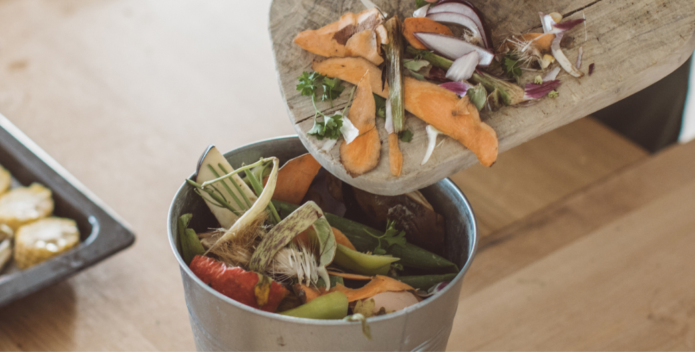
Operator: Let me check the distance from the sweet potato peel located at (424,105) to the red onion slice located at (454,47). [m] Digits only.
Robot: 0.057
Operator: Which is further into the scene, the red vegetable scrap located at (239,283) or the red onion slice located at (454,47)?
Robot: red onion slice
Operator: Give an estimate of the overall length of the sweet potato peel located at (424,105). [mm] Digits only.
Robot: 128
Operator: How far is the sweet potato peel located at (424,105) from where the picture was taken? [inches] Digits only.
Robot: 19.8
